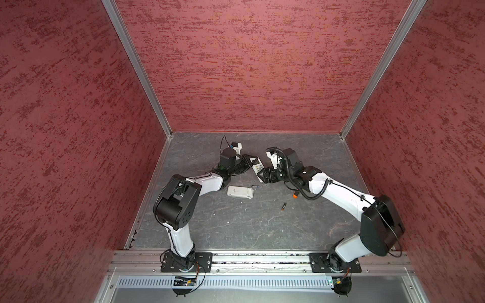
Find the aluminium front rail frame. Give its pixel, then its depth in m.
(119, 262), 0.772 m
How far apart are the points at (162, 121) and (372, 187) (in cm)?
131.2
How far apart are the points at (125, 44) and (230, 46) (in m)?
0.468
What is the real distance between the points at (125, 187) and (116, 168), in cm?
10.9
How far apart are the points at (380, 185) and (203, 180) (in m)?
0.897
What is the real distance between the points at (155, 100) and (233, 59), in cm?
51.7
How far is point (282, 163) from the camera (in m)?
0.694
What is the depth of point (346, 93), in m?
1.046
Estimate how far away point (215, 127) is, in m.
1.247
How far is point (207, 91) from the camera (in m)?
1.027
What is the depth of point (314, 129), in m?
1.262
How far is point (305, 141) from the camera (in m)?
1.203
